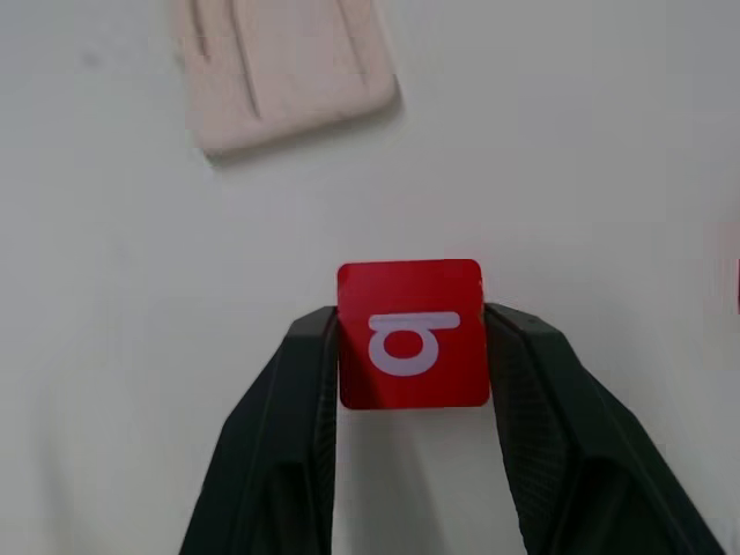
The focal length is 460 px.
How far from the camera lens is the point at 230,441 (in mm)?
63

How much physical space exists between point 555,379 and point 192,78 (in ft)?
0.478

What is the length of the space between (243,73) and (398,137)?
0.056 metres

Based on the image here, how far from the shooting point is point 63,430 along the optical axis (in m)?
0.127

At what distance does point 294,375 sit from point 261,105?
10.7 centimetres

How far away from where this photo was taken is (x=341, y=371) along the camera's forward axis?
0.093 m

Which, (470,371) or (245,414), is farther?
(470,371)

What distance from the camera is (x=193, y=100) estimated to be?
0.494ft

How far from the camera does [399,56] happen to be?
0.153 m

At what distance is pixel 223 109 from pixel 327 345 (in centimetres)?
10.4

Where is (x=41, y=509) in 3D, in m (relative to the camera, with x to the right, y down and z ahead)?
(-0.088, 0.063, 0.122)

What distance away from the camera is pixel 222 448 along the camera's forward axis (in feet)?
0.205

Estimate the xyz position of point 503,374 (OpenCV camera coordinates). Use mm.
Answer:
(26, 18, 84)

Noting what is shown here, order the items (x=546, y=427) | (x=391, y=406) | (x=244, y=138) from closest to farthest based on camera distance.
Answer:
(x=546, y=427) < (x=391, y=406) < (x=244, y=138)

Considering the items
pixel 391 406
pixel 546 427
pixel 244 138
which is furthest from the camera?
pixel 244 138

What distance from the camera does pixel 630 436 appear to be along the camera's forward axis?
2.43 inches

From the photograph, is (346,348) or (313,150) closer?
(346,348)

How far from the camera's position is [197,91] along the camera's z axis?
0.151 meters

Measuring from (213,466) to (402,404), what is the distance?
41 mm

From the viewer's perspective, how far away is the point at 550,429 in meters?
0.064

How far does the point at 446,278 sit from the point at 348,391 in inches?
1.21

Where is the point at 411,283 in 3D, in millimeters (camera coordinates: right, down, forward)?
(10, 2, 95)

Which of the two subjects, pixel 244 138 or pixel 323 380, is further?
pixel 244 138
